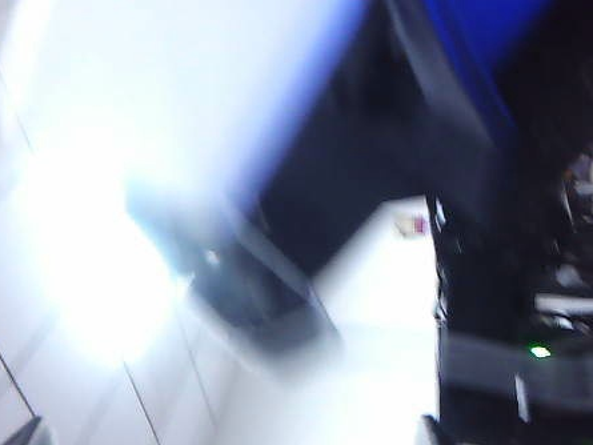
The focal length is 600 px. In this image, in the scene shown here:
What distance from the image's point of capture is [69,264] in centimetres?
242.5

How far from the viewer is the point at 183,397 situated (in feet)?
10.802

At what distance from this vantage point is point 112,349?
269.8 cm

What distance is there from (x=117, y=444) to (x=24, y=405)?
655mm

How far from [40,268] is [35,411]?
509 mm

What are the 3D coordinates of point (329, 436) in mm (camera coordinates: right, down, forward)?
(185, 1189, 3464)

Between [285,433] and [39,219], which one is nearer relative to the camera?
[39,219]

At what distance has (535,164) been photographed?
135 millimetres

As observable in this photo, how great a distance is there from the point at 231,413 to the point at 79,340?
143.8 cm

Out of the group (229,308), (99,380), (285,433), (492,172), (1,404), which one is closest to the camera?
(492,172)

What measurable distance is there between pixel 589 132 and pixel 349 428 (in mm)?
3545

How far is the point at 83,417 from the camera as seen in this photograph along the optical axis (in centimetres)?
250.0

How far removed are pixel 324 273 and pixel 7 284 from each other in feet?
7.188

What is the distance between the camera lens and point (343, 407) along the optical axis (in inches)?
139.34

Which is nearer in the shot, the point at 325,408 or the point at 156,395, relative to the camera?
the point at 156,395

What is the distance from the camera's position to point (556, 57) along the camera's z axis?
0.121 metres

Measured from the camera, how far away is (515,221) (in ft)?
0.469

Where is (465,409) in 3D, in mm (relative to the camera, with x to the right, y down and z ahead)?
(128, 141, 470)

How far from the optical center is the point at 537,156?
0.134 meters

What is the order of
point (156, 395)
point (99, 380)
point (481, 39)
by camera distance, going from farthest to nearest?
point (156, 395)
point (99, 380)
point (481, 39)

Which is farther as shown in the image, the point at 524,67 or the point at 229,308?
the point at 229,308

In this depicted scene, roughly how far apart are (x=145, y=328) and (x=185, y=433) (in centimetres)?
73.0

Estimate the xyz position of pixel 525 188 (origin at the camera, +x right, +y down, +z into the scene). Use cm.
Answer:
(5.2, -0.8, 13.8)
